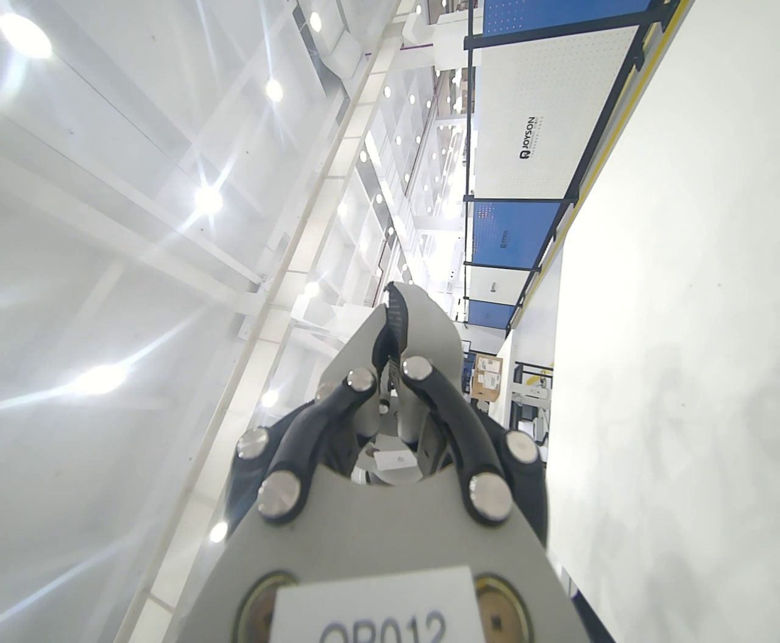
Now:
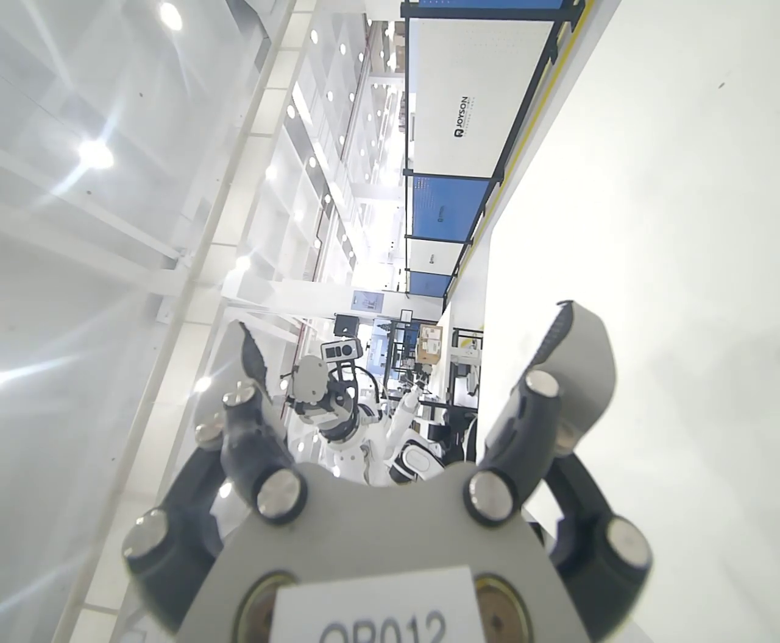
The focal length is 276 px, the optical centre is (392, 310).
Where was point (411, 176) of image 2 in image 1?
[471, 202]
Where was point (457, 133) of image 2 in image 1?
[523, 154]
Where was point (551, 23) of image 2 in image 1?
[635, 28]
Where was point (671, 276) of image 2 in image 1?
out of view
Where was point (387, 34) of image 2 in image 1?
[454, 81]
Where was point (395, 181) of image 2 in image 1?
[457, 212]
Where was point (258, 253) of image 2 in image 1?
[325, 280]
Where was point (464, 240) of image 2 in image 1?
[531, 267]
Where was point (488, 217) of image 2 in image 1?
[559, 242]
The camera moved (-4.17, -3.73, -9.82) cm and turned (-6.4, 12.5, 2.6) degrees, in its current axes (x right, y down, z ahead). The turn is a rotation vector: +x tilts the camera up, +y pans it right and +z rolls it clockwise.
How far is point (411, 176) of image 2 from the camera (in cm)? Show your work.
Match in image 1: (471, 202)
Lens distortion: small
Corrected for the turn = (471, 202) rotated by (6.4, -12.5, -2.6) degrees = (405, 167)
Shift in y = 167 − 176 = -9 px, too small to triangulate
Depth by eye ≈ 309.0 cm
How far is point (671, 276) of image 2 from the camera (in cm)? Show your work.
Match in image 1: out of view, so can't triangulate
Depth by eye ≈ 20.2 cm
